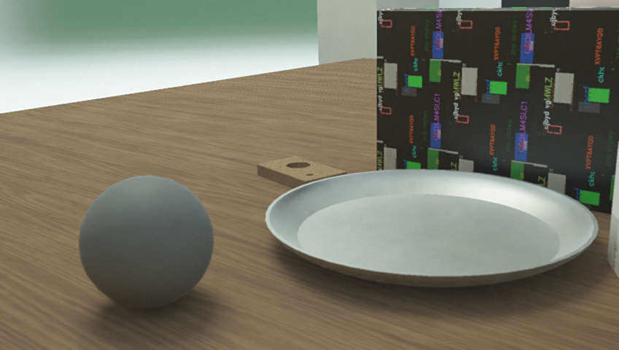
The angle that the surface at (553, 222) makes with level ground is 27 deg.
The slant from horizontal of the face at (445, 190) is 28 deg.
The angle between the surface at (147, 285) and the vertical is 17 deg.
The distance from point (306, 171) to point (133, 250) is 22.1 centimetres.
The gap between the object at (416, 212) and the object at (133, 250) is 3.6 centimetres.
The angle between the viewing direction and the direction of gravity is 75 deg.
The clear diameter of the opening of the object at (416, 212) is 16.8 centimetres.
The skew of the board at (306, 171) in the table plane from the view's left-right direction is 54 deg.
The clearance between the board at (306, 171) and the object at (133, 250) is 14.4 centimetres.
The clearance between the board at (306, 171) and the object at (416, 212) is 2.5 centimetres.
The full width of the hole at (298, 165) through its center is 1.8 centimetres.
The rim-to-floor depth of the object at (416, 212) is 1.2 centimetres.
